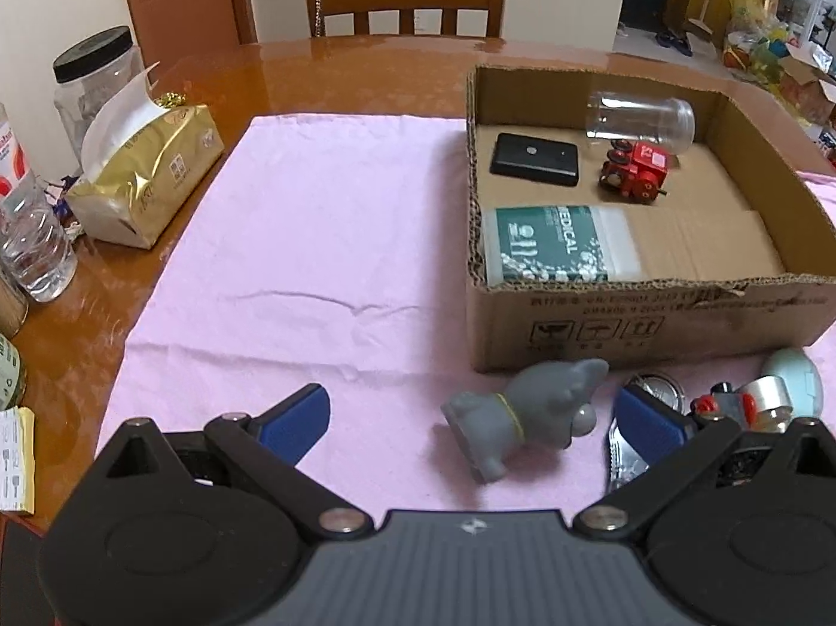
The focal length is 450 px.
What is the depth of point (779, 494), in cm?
5.6
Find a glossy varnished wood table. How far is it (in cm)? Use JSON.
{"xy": [371, 67], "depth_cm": 48.6}
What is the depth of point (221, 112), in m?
0.420
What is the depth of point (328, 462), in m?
0.206
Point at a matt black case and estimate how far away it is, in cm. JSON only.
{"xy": [536, 160], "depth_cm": 33.3}
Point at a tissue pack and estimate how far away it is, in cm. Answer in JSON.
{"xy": [147, 175], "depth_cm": 27.1}
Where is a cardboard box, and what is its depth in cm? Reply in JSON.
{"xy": [664, 312], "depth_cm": 20.5}
